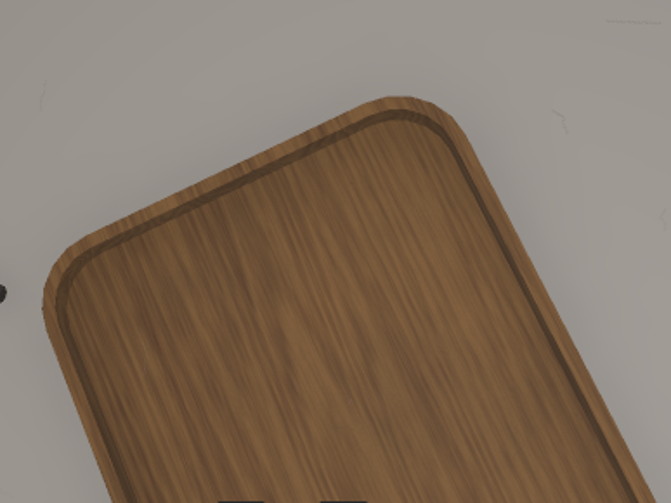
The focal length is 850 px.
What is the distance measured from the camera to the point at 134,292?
330mm

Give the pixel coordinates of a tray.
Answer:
(373, 387)

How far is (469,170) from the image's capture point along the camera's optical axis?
31.8cm

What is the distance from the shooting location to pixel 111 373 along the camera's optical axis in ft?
1.065

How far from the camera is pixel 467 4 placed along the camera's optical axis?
347 millimetres

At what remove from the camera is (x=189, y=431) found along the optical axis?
12.54 inches

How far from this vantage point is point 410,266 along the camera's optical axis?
325 millimetres

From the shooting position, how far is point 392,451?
313 mm

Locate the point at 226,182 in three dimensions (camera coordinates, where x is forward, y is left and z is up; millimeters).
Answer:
(324, 42, 26)

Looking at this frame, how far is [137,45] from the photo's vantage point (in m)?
0.353

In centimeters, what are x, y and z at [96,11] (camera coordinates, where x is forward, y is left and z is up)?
(35.8, 10.2, 10.2)
